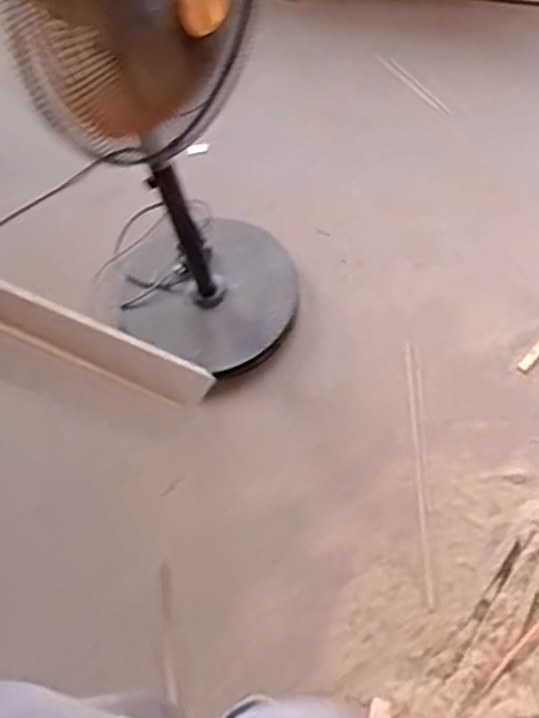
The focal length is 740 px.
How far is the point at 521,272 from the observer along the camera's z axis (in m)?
1.81

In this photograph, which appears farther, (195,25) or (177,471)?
(177,471)

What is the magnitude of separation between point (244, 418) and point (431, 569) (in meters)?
0.51

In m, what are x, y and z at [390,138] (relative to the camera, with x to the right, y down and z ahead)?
(0.358, -0.651, 2.096)

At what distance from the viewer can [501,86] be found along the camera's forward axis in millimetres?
2223

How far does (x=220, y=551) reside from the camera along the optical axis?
1648 mm

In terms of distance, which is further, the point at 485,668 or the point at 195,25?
the point at 485,668

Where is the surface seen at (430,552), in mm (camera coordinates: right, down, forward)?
(324, 376, 1582)

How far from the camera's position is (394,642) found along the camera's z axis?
1.53 metres

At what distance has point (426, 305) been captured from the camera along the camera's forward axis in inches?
70.80

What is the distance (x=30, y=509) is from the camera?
1.65m

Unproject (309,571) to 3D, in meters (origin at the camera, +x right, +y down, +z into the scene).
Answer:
(0.083, 0.421, 1.619)

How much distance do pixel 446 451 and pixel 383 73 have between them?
1256 mm

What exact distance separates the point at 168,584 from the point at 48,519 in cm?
28.6

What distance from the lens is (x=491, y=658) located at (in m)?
1.49

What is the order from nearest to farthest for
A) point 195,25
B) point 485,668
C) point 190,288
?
point 195,25, point 485,668, point 190,288

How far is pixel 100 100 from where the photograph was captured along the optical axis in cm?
108.4

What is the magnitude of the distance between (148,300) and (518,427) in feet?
3.03

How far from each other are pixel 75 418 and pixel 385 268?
0.82m

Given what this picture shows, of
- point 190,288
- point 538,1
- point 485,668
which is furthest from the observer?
point 538,1

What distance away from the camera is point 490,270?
5.974ft

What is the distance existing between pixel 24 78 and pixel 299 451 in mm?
997

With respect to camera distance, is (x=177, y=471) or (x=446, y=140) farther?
(x=446, y=140)
